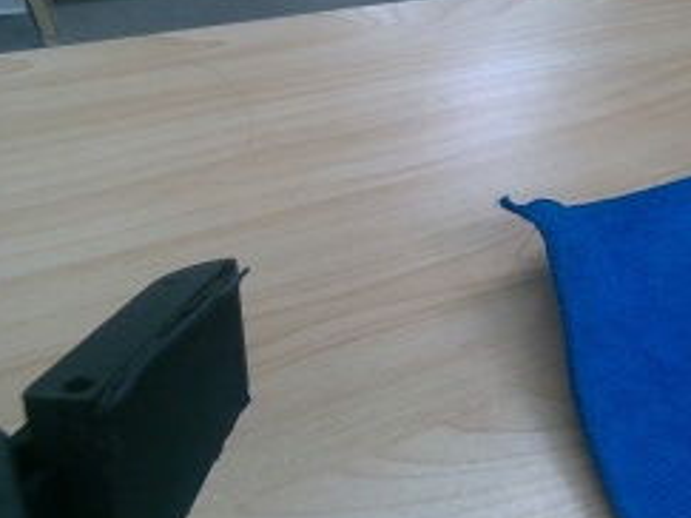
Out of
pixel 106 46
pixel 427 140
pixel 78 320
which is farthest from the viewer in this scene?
pixel 106 46

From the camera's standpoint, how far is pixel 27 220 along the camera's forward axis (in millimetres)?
238

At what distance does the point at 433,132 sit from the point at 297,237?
85mm

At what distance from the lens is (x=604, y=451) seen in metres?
0.177

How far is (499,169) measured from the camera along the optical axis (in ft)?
0.850

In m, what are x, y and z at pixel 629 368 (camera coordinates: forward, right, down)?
(0.195, 0.095, 0.037)

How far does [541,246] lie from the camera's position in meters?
0.232

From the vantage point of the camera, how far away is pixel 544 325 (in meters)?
0.209

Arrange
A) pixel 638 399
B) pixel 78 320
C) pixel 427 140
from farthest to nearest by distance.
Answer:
1. pixel 427 140
2. pixel 78 320
3. pixel 638 399

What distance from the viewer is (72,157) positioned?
0.850 ft

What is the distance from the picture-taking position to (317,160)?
0.260m

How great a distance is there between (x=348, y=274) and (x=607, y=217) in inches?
4.18

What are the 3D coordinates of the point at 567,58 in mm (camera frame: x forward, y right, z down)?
(316, 119, -108)

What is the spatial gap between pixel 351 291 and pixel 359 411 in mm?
45

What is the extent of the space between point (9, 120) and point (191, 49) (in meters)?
0.085

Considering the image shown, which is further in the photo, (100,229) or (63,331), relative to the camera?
(100,229)

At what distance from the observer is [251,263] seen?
22.6 centimetres

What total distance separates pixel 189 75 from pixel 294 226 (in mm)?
106

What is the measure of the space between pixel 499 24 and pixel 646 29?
3.53 inches

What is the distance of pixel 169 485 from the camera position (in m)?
0.079

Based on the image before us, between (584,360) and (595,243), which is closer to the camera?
(584,360)

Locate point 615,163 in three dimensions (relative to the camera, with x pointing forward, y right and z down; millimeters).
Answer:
(263, 121, -43)

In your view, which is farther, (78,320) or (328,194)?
(328,194)
